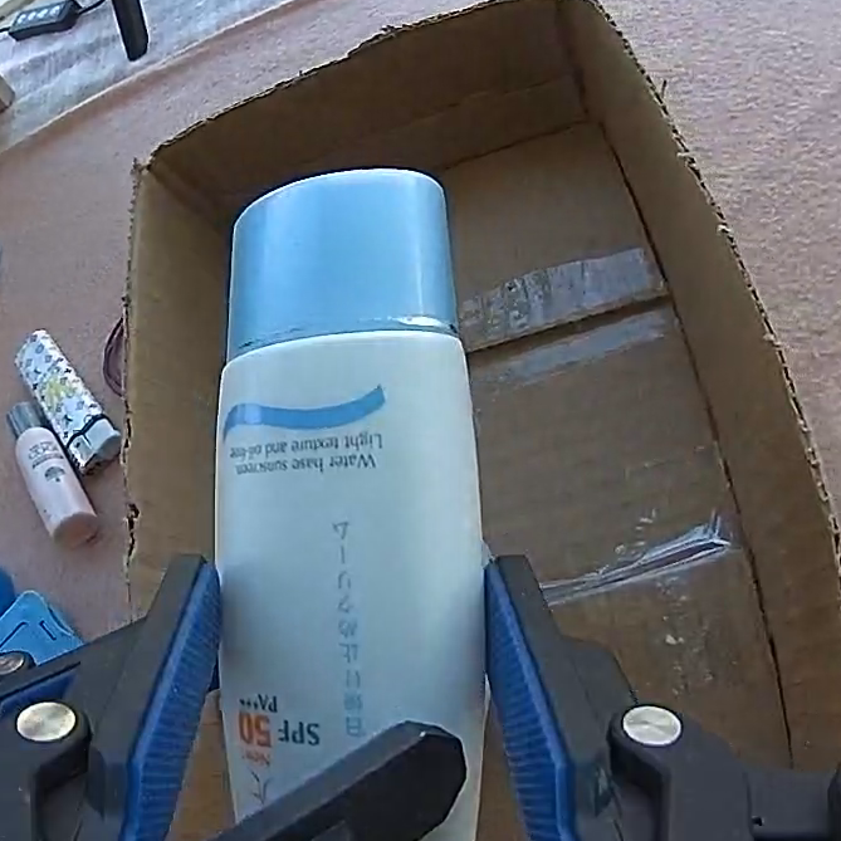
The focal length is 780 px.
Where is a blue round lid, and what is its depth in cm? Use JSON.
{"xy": [331, 255], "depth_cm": 10.9}
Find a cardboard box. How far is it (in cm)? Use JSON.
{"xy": [639, 425], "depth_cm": 21.8}
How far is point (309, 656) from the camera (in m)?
0.096
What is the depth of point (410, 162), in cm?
28.0
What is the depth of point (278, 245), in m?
0.114
